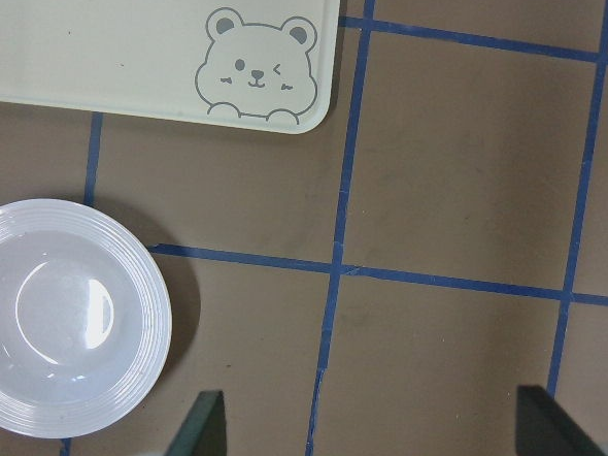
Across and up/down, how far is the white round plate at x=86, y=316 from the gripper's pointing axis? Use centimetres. Left 25.4 cm, then down 5.9 cm
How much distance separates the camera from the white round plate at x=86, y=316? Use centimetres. Around 46.6 cm
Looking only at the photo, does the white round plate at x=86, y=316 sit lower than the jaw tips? No
